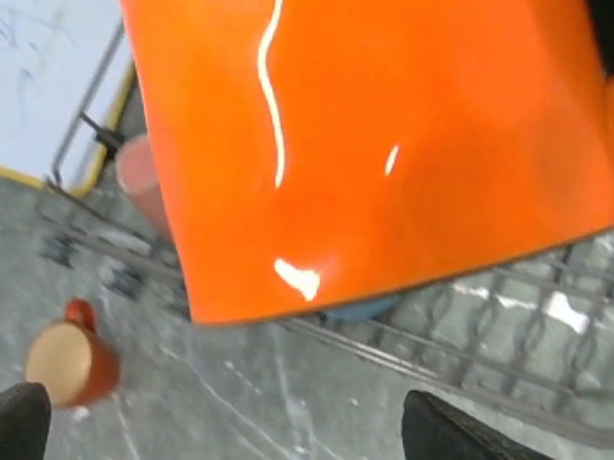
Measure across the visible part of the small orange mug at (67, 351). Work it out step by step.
True size ~ 6.9 cm
Edge pixels: (44, 329), (110, 391)
Size in the image = sqrt((110 - 44)**2 + (391 - 329)**2) = 91 px
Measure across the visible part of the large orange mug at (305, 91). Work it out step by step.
True size ~ 7.7 cm
Edge pixels: (149, 125), (590, 30)
Size in the image = sqrt((590 - 149)**2 + (125 - 30)**2) = 451 px
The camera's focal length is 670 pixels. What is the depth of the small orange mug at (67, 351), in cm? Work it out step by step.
Distance = focal length * true size / size in the image = 670 * 6.9 / 91 = 50.8 cm
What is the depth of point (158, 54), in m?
0.115
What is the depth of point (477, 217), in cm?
9.9
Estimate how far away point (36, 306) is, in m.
0.588
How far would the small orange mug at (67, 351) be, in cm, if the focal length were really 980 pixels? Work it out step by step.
Distance = focal length * true size / size in the image = 980 * 6.9 / 91 = 74.3 cm
